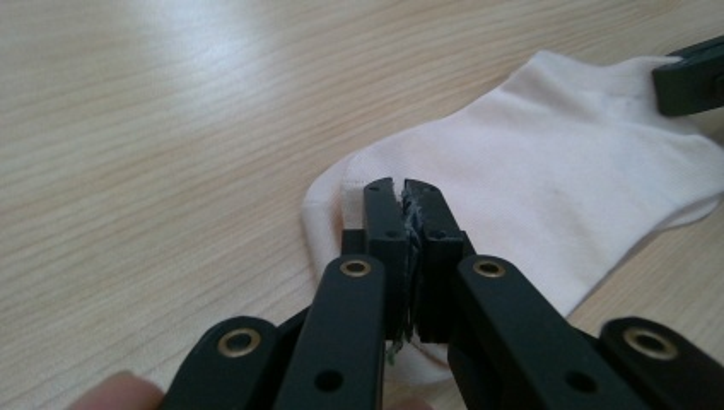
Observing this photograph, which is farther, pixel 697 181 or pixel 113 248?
pixel 697 181

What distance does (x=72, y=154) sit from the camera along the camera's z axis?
0.14m

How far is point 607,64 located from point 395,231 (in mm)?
197

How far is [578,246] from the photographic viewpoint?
0.12m

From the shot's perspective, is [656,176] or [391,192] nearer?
[391,192]

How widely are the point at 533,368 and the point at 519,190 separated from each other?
0.318 ft

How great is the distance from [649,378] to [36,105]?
0.665 feet

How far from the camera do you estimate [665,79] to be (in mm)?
163

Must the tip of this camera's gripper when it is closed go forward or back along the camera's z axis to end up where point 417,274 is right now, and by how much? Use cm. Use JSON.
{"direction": "back", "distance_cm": 2.9}

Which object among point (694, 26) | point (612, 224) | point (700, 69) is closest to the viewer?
point (612, 224)

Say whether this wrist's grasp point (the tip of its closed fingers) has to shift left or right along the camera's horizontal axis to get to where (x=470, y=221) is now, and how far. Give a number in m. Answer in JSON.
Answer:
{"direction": "right", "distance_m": 0.026}

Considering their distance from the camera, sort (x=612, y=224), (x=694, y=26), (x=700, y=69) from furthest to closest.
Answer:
(x=694, y=26), (x=700, y=69), (x=612, y=224)

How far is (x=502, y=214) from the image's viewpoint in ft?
0.42

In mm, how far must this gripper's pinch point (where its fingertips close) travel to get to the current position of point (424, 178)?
30

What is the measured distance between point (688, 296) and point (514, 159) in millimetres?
78

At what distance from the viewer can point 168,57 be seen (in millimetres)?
168

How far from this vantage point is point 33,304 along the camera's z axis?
0.349 ft

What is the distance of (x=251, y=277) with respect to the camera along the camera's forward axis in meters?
0.12

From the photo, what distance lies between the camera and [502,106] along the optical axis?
0.546ft

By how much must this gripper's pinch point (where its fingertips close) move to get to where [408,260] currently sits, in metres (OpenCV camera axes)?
(0.001, 0.005, -0.029)

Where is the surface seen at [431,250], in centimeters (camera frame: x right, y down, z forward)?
(1.5, 1.0, 8.0)

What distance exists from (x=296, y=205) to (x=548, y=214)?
0.294ft

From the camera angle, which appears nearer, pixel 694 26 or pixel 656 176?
pixel 656 176

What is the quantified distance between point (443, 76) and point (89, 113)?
0.15 metres

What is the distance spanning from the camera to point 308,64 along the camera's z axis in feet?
0.58

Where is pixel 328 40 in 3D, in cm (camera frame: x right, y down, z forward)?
(-1.7, -8.4, 18.8)

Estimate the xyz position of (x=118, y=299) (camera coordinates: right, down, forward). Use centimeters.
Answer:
(-7.3, 2.8, 11.0)
